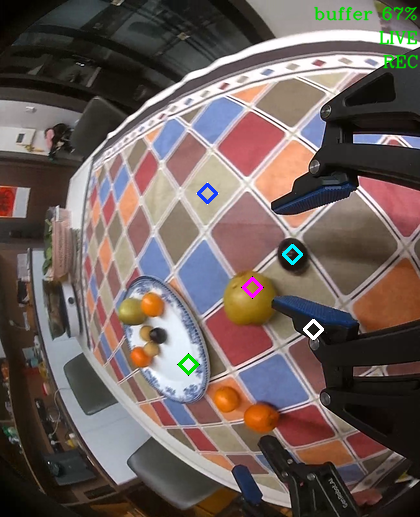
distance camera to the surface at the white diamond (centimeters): 7.6
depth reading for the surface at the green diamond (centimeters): 25.3
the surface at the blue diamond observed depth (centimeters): 23.4
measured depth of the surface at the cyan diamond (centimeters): 15.4
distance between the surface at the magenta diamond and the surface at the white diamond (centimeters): 8.3
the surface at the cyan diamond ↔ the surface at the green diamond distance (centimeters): 21.3
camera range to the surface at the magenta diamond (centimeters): 15.7
